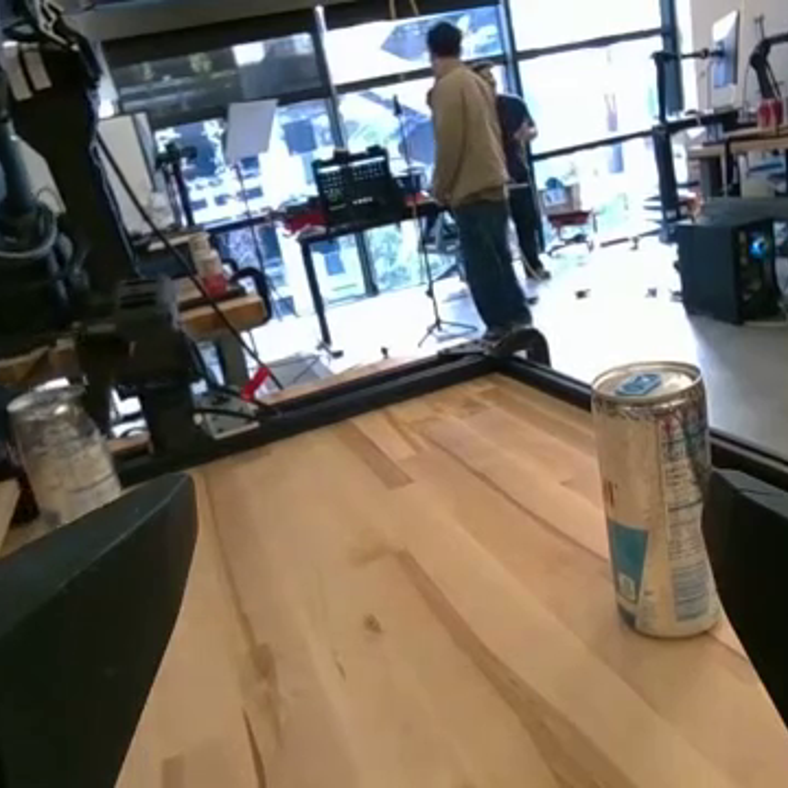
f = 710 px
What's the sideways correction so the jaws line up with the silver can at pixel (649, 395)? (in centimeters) Right 10.4 centimeters
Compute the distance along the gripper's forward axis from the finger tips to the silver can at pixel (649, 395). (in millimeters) 209 millimeters
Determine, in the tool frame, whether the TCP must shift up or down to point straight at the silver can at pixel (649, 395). Down
